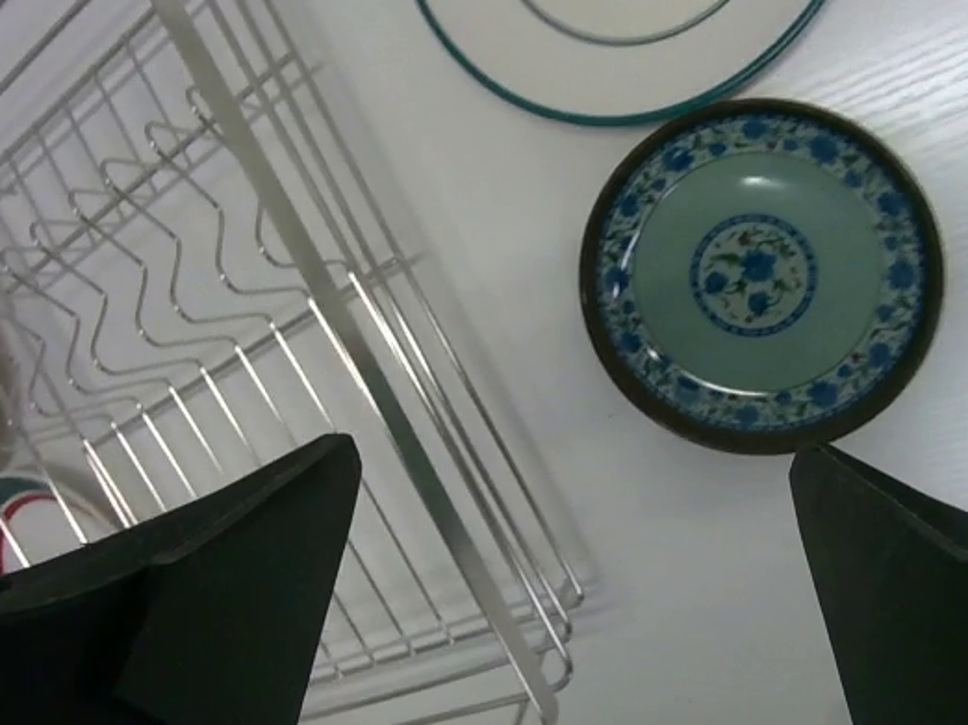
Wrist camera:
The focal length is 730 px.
<question>What distance separates the plate at 761,277 from the camera? Report lengths in millimeters. A rough figure will do. Number only.</question>
<answer>320</answer>
<question>How wide must the gripper open to fit around the plate at 761,277? Report lengths in millimeters. A rough figure will do. Number only.</question>
<answer>150</answer>
